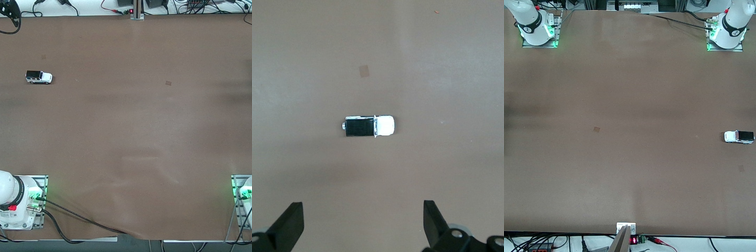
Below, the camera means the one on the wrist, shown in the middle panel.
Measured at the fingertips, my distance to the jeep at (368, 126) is 35.7 cm.
